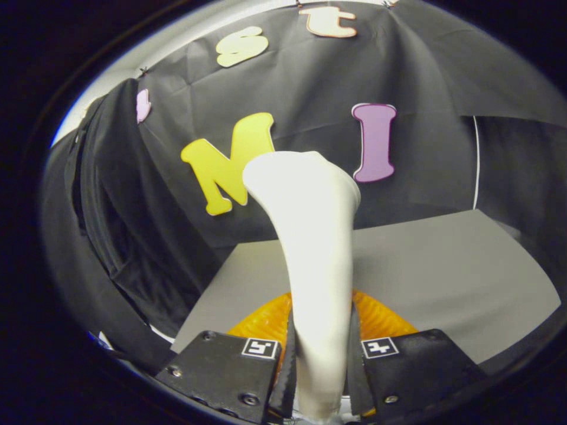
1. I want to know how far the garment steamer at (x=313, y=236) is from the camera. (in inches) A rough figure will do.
5in
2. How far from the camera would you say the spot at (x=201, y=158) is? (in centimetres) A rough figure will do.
59cm
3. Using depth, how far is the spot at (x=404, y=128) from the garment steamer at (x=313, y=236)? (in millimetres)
583mm
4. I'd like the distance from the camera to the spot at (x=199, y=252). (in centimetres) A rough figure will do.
31cm
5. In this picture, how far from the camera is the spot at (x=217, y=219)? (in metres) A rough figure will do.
0.69m
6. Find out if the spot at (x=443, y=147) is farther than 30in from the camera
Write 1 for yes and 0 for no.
0
